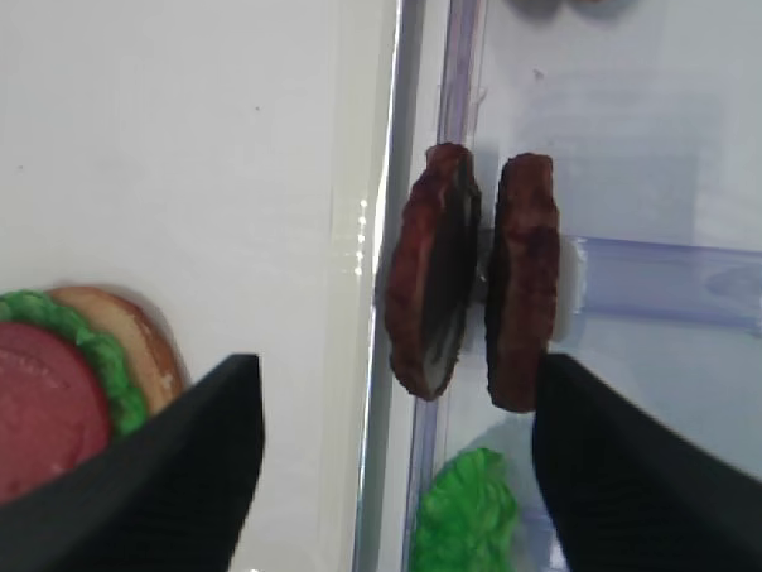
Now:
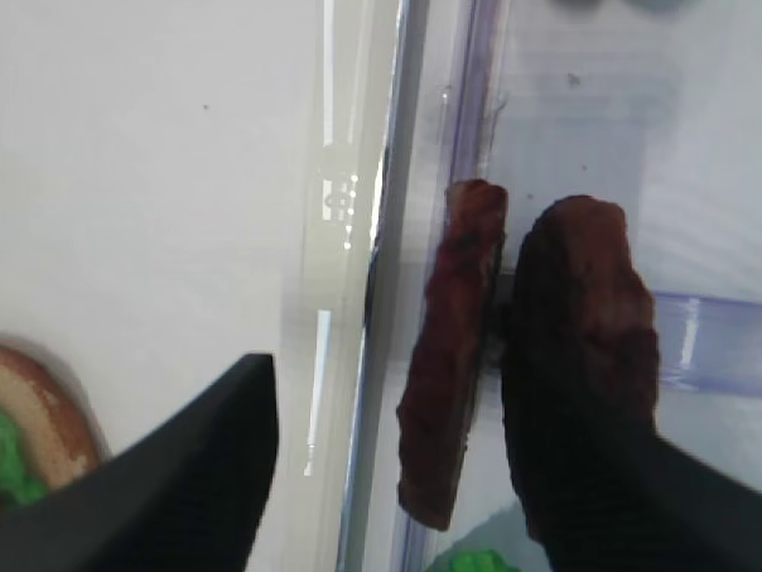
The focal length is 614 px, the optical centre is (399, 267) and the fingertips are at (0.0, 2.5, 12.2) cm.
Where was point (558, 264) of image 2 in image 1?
[502, 199]
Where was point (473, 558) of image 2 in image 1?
[471, 457]
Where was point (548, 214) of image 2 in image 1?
[503, 170]
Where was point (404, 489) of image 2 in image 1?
[393, 358]
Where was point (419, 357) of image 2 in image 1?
[396, 255]
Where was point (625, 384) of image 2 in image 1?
[532, 263]
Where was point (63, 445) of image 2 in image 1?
[155, 364]
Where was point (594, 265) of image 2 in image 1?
[520, 192]
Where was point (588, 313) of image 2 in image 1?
[511, 220]
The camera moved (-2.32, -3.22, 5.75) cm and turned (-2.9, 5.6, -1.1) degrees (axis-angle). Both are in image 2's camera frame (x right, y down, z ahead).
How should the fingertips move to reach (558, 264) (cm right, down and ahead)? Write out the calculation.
In image 1: (502, 199)
Lens distortion: small
With the camera's turn undone = (502, 199) rotated by (2.9, -5.6, 1.1) degrees = (443, 170)
Disparity in x = 443 - 558 = -115 px
Pixels from centre = 443 - 399 = 44 px
Depth = (focal length · move right - pixels from centre · move ahead) / disparity = (614 · (-2.32) - 44 · 5.75) / (-115) = (-1424.48 - 253) / (-115) = -1677.48 / (-115) = 14.6 cm
Right of the camera = (x - centre x) · depth / focal length = (558 - 399) · 14.6 / 614 = 3.8 cm
Down from the camera = (y - centre y) · depth / focal length = (264 - 267) · 14.6 / 614 = -0.1 cm
Offset = (right, down, depth) - fingertips = (3.8, -0.1, 14.6) - (0.0, 2.5, 12.2) = (3.8, -2.6, 2.4) cm
If I closed now, would that point be between the fingertips? no
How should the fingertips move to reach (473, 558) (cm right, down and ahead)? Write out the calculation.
In image 1: (471, 457)
Lens distortion: small
With the camera's turn undone = (471, 457) rotated by (2.9, -5.6, 1.1) degrees = (407, 423)
Disparity in y = 423 - 558 = -135 px
Pixels from centre = 423 - 267 = 156 px
Depth = (focal length · move down - pixels from centre · move ahead) / disparity = (614 · (-3.22) - 156 · 5.75) / (-135) = (-1977.08 - 897) / (-135) = -2874.08 / (-135) = 21.3 cm
Right of the camera = (x - centre x) · depth / focal length = (473 - 399) · 21.3 / 614 = 2.6 cm
Down from the camera = (y - centre y) · depth / focal length = (558 - 267) · 21.3 / 614 = 10.1 cm
Offset = (right, down, depth) - fingertips = (2.6, 10.1, 21.3) - (0.0, 2.5, 12.2) = (2.6, 7.6, 9.1) cm
If I closed now, would that point be between the fingertips? no
